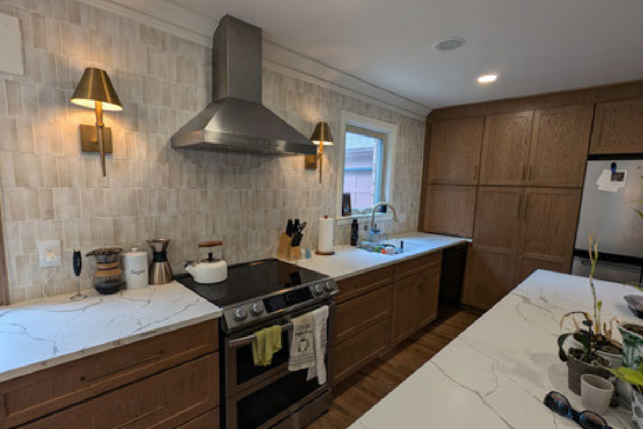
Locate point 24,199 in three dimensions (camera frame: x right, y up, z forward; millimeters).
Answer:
(-1328, 69, 1331)

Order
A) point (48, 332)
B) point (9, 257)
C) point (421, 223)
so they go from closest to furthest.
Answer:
point (48, 332) < point (9, 257) < point (421, 223)

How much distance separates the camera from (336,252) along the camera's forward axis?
255cm

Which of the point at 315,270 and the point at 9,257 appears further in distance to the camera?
the point at 315,270

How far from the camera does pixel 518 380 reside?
0.91 meters

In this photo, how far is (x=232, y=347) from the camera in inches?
53.0

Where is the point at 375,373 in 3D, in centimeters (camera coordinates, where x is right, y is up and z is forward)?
(43, -125, 234)

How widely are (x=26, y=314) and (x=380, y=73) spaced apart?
2646 mm

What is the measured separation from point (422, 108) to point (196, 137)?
2.84 meters

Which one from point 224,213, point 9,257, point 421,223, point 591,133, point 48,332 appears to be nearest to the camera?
point 48,332

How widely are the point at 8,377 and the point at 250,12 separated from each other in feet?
6.01

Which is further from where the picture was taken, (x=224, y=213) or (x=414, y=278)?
(x=414, y=278)

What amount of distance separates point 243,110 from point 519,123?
9.30 ft

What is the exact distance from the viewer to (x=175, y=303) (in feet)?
4.57

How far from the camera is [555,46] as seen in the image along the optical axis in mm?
1894

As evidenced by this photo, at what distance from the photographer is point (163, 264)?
163cm

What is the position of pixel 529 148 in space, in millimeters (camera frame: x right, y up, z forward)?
(2094, 664, 2992)

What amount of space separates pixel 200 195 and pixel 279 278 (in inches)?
28.0

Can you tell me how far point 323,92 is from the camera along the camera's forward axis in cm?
248

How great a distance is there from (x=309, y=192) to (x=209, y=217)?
863mm

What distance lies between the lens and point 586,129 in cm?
269

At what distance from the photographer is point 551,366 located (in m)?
0.98

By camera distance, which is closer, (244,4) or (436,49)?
(244,4)
